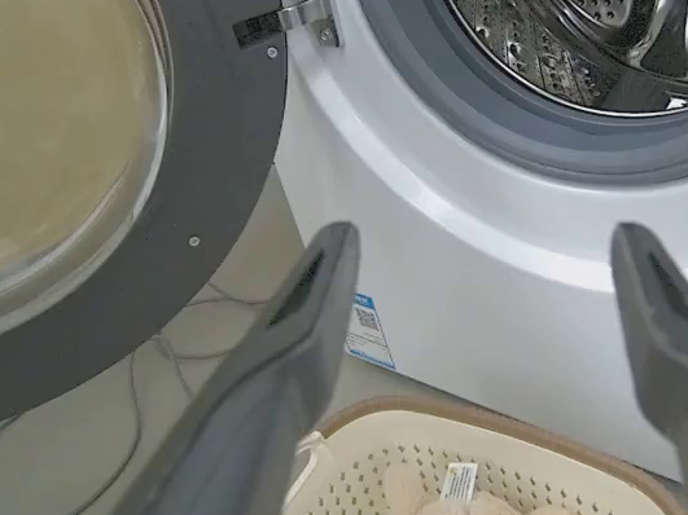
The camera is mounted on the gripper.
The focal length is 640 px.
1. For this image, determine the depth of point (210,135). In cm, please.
47.8 cm
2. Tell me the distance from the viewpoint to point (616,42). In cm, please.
70.5 cm
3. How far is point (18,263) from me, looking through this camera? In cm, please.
46.4 cm
